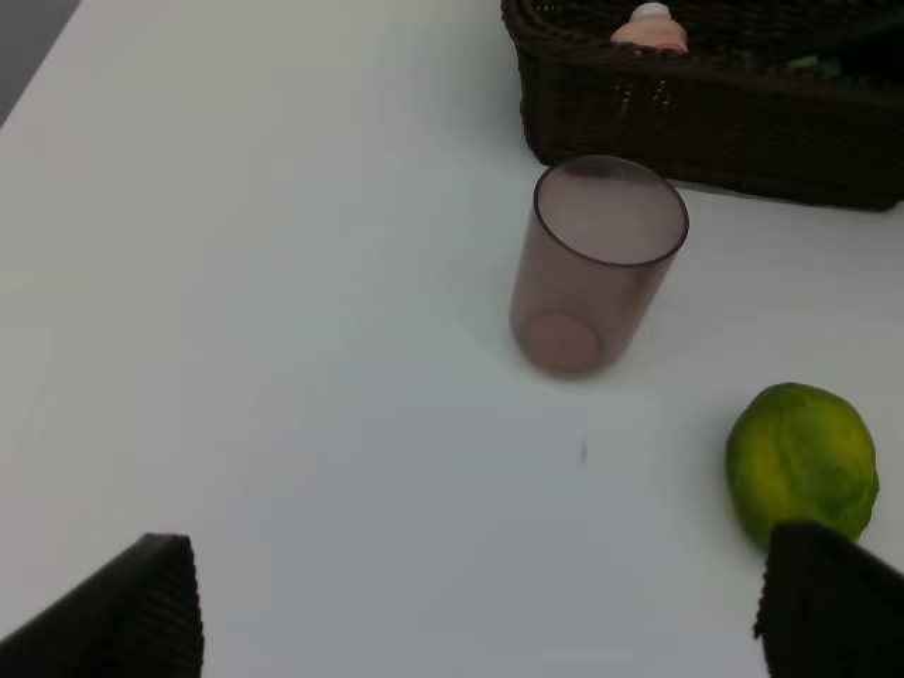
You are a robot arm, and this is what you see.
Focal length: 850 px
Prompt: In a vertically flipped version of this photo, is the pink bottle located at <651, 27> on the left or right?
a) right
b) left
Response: a

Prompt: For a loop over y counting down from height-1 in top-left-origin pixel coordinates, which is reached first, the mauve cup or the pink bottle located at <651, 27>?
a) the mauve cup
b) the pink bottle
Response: a

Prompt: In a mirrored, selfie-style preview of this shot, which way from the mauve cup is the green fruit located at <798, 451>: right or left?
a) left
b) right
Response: a

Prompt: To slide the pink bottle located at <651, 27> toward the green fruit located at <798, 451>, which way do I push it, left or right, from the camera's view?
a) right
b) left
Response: a

